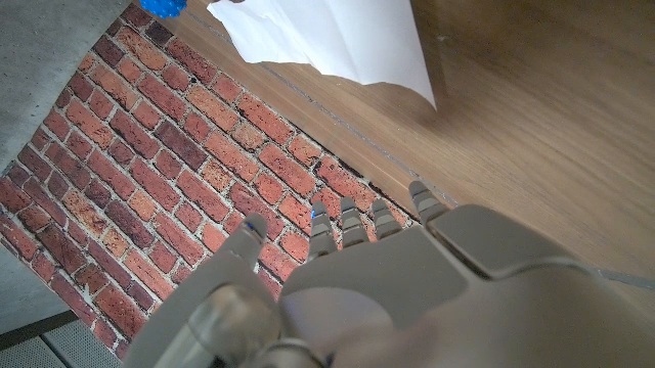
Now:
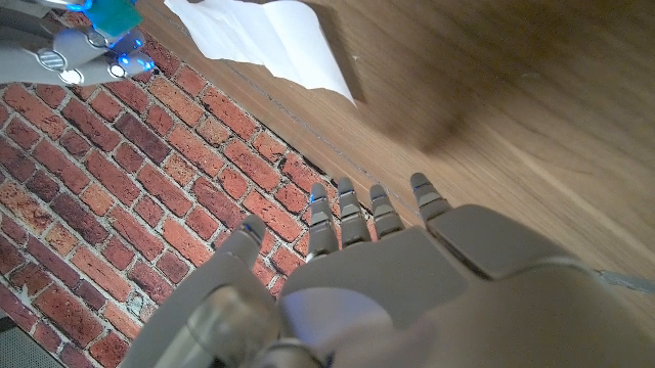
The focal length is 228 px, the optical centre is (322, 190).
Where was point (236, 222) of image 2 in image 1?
[272, 227]
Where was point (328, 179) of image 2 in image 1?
[365, 182]
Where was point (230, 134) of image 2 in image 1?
[265, 139]
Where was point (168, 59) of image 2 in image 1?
[205, 68]
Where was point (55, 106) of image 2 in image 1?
[104, 118]
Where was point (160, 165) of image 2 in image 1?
[197, 171]
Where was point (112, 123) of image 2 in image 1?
[152, 131]
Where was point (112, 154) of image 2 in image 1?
[152, 162]
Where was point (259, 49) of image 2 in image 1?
[307, 44]
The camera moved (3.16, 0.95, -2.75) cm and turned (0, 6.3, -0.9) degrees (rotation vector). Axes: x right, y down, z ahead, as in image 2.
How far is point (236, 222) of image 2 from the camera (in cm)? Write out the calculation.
Match in image 1: (272, 227)
Lens distortion: small
With the camera's turn undone = (272, 227) rotated by (0, -6.3, 0.9) degrees = (244, 227)
Disparity in x = 244 - 236 = 8 px, too small to triangulate
Depth: about 64.1 cm
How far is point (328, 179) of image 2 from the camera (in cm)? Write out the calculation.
Match in image 1: (365, 182)
Lens distortion: small
With the camera's turn undone = (365, 182) rotated by (0, -6.3, 0.9) degrees = (340, 183)
Disparity in x = 340 - 328 = 12 px
Pixels from centre = 340 - 322 = 18 px
Depth = (focal length * move right - pixels from centre * move ahead) / disparity = (228 * 3.16 - 18 * (-2.75)) / 12 = (720.48 - (-49.5)) / 12 = 769.98 / 12 = 64.2 cm
